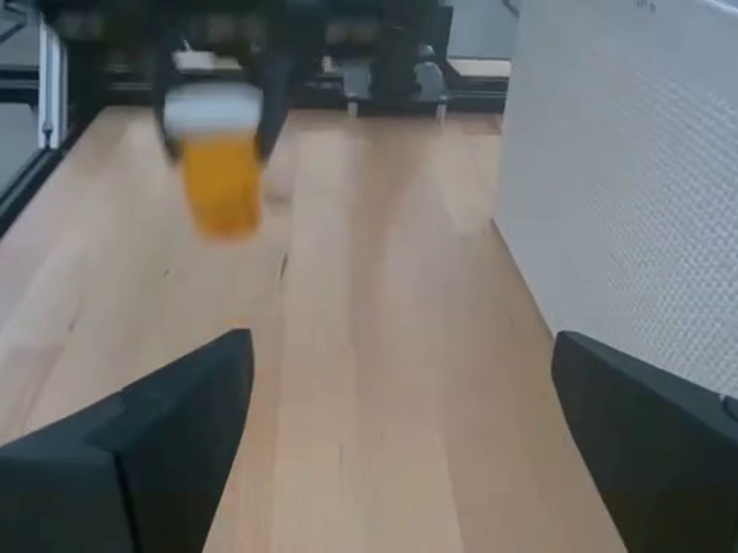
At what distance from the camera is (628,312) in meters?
0.257

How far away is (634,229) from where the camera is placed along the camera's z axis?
245 millimetres

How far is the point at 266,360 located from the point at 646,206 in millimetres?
232

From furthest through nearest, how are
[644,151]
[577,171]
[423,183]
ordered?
[423,183]
[577,171]
[644,151]

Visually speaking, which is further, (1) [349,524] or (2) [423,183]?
(2) [423,183]

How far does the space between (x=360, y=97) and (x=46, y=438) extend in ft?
1.899

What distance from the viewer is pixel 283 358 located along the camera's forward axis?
323mm

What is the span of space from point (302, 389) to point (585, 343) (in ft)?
0.762

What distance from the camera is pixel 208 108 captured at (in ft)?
0.763

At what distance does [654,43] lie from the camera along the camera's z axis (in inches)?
8.39

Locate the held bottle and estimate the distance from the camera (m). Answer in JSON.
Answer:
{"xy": [222, 162], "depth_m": 0.235}

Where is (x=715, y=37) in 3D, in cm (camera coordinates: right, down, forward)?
(12.6, -8.7, 18.1)

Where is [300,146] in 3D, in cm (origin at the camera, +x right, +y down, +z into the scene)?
(-7.4, -14.1, 53.7)

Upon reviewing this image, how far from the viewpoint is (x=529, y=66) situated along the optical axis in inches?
13.44

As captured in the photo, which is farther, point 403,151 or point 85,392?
point 403,151

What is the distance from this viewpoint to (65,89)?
522 mm

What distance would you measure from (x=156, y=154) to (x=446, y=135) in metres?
0.318

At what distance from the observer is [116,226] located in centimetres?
41.5
